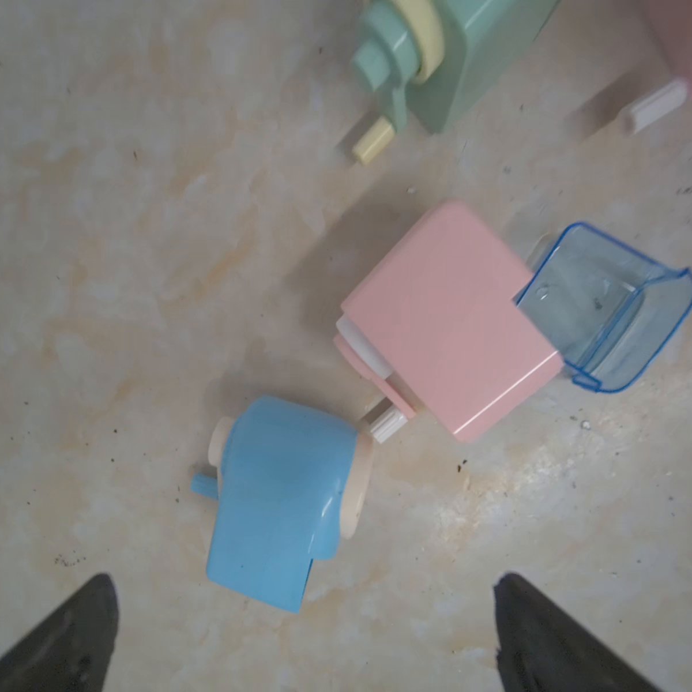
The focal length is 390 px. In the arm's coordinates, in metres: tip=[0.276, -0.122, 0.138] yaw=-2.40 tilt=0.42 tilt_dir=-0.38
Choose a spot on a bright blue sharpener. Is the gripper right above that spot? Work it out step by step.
Bright blue sharpener: pixel (278, 497)
Spot straight below the gripper: (329, 466)
Offset right in the image ≈ -0.022 m
Offset up in the image ≈ -0.012 m
Image right, in the arm's axes = (cos(yaw), sin(yaw)) = (cos(-2.40), sin(-2.40)) = (-0.737, -0.675)
Image up, in the arm's axes = (-sin(yaw), cos(yaw)) = (0.675, -0.737)
Move = offset right · image right + offset up · image up = -0.022 · (-0.737, -0.675) + (-0.012) · (0.675, -0.737) = (0.008, 0.024) m
Target = tip + move = (0.276, -0.122) + (0.008, 0.024) = (0.284, -0.098) m
Distance to move = √(0.008² + 0.024²) = 0.025 m
Lined up (within 0.02 m)? 0.025 ≥ 0.02, so no
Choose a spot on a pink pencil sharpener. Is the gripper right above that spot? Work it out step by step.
Pink pencil sharpener: pixel (446, 318)
Spot straight below the gripper: (329, 466)
Offset right in the image ≈ 0.045 m
Offset up in the image ≈ 0.061 m
Image right, in the arm's axes = (cos(yaw), sin(yaw)) = (cos(-2.40), sin(-2.40)) = (-0.737, -0.675)
Image up, in the arm's axes = (-sin(yaw), cos(yaw)) = (0.675, -0.737)
Move = offset right · image right + offset up · image up = 0.045 · (-0.737, -0.675) + 0.061 · (0.675, -0.737) = (0.008, -0.075) m
Target = tip + move = (0.276, -0.122) + (0.008, -0.075) = (0.284, -0.197) m
Distance to move = √(0.008² + (-0.075)²) = 0.075 m
Lined up (within 0.02 m)? 0.075 ≥ 0.02, so no
